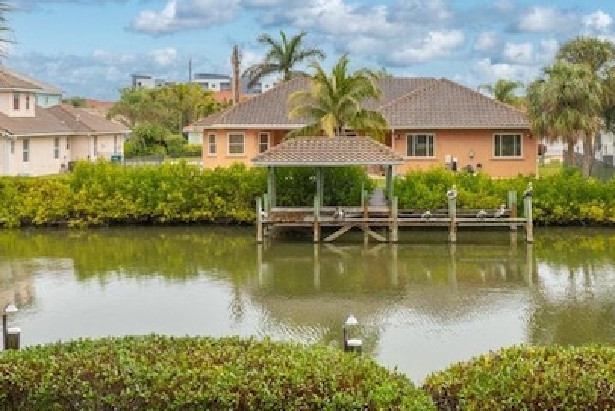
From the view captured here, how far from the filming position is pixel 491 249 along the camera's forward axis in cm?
2249

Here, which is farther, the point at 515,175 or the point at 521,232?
the point at 515,175

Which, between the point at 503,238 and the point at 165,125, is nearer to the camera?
the point at 503,238

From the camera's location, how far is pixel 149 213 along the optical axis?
29103 mm

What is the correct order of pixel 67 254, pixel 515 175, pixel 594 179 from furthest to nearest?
pixel 515 175 > pixel 594 179 > pixel 67 254

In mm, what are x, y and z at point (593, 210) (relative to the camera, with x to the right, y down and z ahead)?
(10102, 169, 26872)

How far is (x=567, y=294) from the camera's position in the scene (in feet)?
50.9

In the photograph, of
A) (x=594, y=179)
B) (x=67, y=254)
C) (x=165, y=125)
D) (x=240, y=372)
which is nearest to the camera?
(x=240, y=372)

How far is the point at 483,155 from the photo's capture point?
1336 inches

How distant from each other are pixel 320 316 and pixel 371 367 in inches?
326

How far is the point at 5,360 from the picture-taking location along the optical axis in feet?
19.9

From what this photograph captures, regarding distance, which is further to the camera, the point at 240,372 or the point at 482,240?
the point at 482,240

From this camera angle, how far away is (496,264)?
19.8 m

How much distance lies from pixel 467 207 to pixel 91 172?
545 inches

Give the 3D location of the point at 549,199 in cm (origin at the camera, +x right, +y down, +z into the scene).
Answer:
(859, -21, 2712)

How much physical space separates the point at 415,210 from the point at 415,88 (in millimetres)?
14405

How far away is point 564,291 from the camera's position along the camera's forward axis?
1587cm

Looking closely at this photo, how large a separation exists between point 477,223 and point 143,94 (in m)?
54.2

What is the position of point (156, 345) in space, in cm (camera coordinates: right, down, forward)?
(-124, 115, 661)

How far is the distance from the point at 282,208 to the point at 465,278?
9426 mm

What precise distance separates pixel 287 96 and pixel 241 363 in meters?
32.1

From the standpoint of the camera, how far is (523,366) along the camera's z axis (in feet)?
18.4

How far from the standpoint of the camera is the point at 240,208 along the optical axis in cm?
2869
